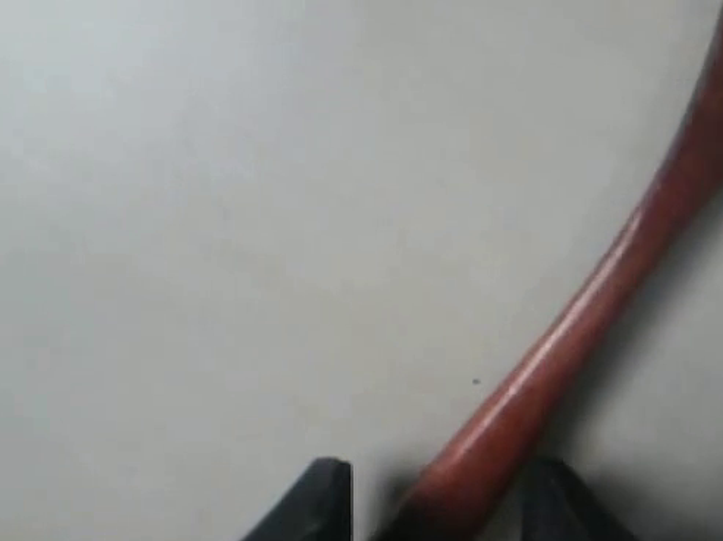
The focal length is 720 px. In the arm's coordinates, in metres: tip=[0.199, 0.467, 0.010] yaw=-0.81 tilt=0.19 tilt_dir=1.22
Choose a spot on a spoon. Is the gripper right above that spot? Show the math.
Spoon: at (563, 349)
Where the gripper would land: (440, 510)
Error right in the image ≈ 0.019 m
Error up in the image ≈ 0.027 m
Image right, in the arm's axes = (cos(yaw), sin(yaw)) = (cos(-0.81), sin(-0.81)) = (0.689, -0.724)
Image up, in the arm's axes = (-sin(yaw), cos(yaw)) = (0.724, 0.689)
Move = error right × image right + error up × image up = 0.019 × (0.689, -0.724) + 0.027 × (0.724, 0.689) = (0.033, 0.005) m
New position = tip + move = (0.199, 0.467) + (0.033, 0.005) = (0.232, 0.472) m
Length of the move = √(0.033² + 0.005²) = 0.033 m
Lined up (within 0.02 m)? 0.033 ≥ 0.02, so no
